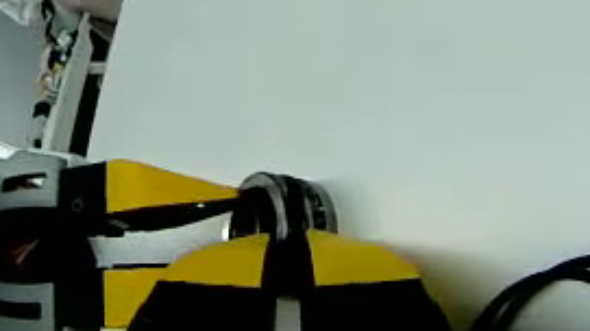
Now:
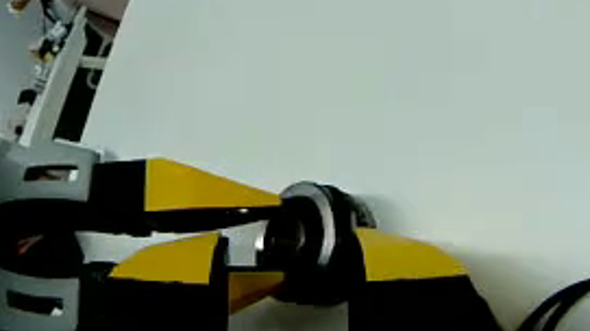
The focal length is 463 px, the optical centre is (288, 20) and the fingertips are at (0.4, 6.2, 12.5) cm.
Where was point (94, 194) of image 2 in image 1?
[62, 200]
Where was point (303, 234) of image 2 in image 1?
[258, 225]
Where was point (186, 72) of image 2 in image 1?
[172, 70]
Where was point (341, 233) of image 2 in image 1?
[293, 224]
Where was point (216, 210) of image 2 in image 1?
[174, 206]
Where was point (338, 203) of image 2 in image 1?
[291, 192]
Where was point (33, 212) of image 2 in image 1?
[12, 221]
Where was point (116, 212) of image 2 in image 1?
[83, 215]
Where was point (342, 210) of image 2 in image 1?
[295, 198]
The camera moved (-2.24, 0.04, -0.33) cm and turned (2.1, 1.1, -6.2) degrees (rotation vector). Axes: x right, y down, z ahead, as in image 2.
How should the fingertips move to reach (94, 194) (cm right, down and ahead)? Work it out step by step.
Match in image 1: (62, 200)
Lens distortion: too large to triangulate
Estimated depth ≈ 14.6 cm
Right of the camera ≈ -6.9 cm
Down from the camera ≈ 6.2 cm
From the fingertips = (right, down, depth) − fingertips = (-6.9, 6.2, 14.6) − (0.4, 6.2, 12.5) = (-7.3, 0.0, 2.1) cm
If I closed now, would that point be between the fingertips? no
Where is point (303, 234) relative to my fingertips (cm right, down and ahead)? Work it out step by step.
Match in image 1: (258, 225)
Lens distortion: large, but it mostly cancels out here
With the camera's turn undone = (258, 225) rotated by (-2.1, -1.1, 6.2) degrees = (225, 241)
Shift in x = 225 − 303 = -78 px
Pixels from centre = 225 − 288 = -63 px
Depth = (focal length × move right − pixels from centre × move ahead) / shift = (463 × (-2.24) − (-63) × (-0.33)) / (-78) = (-1037.12 − 20.79) / (-78) = -1057.91 / (-78) = 13.6 cm
Right of the camera ≈ 0.5 cm
Down from the camera ≈ 6.8 cm
From the fingertips = (right, down, depth) − fingertips = (0.5, 6.8, 13.6) − (0.4, 6.2, 12.5) = (0.1, 0.6, 1.1) cm
If I closed now, would that point be between the fingertips? maybe
